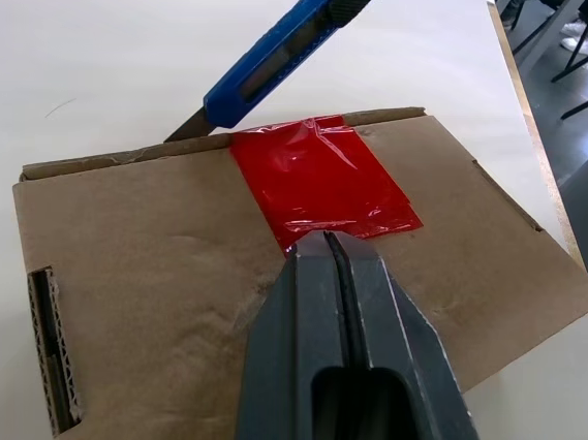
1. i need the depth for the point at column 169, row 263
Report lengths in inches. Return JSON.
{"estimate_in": 4}
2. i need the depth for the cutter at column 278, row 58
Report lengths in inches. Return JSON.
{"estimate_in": 5}
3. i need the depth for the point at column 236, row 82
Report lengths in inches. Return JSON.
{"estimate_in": 5}
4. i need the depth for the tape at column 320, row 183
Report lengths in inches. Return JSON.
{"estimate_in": 5}
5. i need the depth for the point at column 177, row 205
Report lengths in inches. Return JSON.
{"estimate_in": 4}
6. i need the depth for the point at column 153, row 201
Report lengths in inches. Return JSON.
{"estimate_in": 4}
